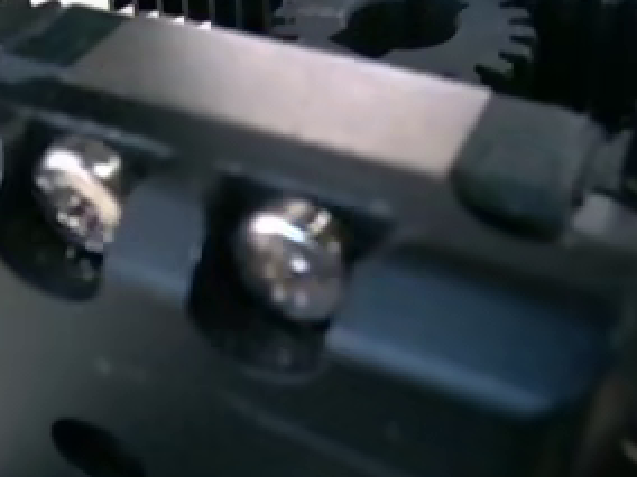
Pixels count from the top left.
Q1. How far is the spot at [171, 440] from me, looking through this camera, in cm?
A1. 4.9 cm

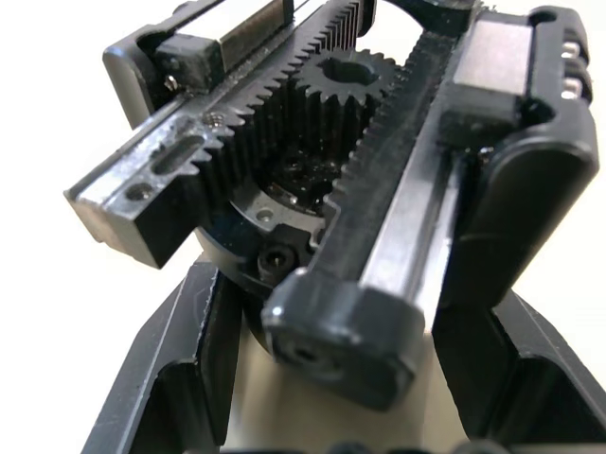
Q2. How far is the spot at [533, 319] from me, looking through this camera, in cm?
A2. 6.5 cm

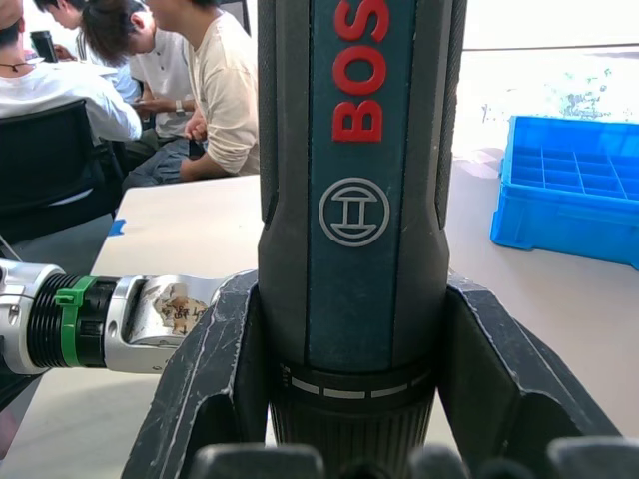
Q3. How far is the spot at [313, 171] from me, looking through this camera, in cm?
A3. 6.4 cm

